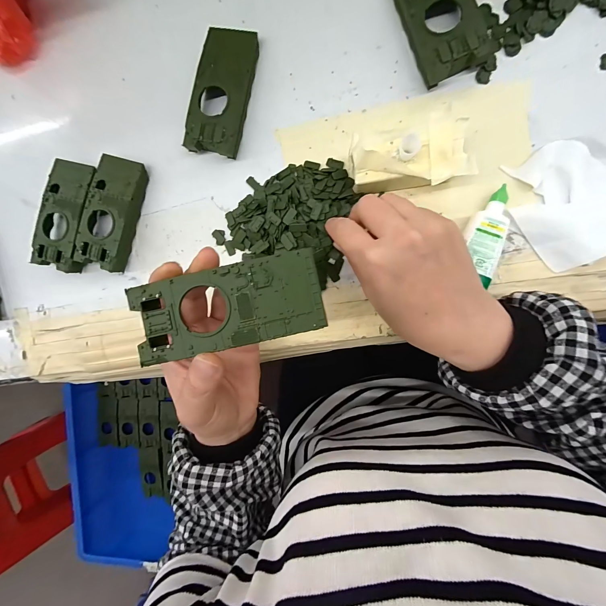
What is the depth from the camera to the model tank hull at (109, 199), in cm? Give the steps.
Edges: (130, 160), (102, 269)
Physical size parallel to the image plane ≈ 10.9 cm
Apparent size = √((130 - 102)² + (269 - 160)²) = 113 px
Focal length ≈ 290 px
Distance = focal length × physical size / apparent size = 290 × 10.9 / 113 = 28.0 cm
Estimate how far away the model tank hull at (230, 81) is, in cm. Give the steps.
Edges: (233, 29), (206, 151)
Physical size parallel to the image plane ≈ 11.1 cm
Apparent size = √((233 - 206)² + (151 - 29)²) = 125 px
Distance = focal length × physical size / apparent size = 290 × 11.1 / 125 = 25.8 cm
